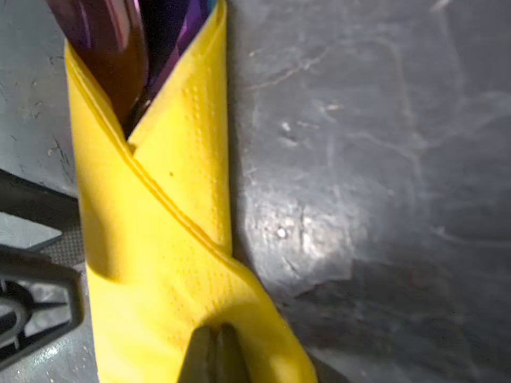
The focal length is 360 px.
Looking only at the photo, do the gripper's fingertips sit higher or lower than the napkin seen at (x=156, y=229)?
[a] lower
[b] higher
a
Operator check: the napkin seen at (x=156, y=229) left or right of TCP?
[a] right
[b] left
b
